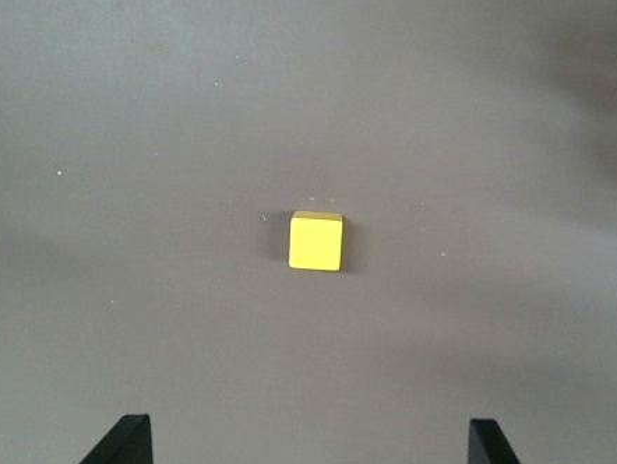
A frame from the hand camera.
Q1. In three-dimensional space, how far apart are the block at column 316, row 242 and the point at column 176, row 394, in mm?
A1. ~255 mm

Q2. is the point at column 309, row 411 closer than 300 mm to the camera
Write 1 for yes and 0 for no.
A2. 0

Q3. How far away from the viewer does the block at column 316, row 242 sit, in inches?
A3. ~20.6 in

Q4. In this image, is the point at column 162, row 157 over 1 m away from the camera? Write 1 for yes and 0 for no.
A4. 0

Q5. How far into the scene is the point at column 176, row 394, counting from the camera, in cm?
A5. ~62.2 cm

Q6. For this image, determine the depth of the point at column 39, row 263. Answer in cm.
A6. ~60.5 cm

